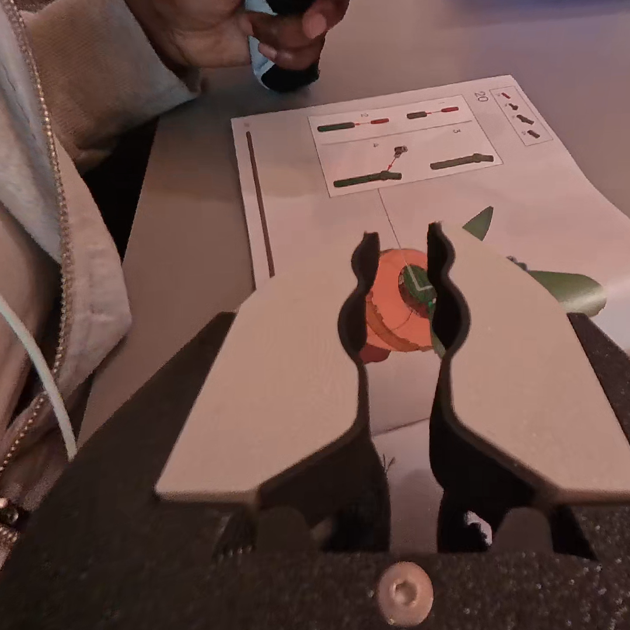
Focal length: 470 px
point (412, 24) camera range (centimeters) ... 31.5
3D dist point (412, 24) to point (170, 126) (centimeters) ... 18.5
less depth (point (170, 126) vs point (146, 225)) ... point (146, 225)
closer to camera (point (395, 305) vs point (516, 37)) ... point (395, 305)
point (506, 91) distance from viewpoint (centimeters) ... 26.4
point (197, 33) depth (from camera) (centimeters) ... 25.6
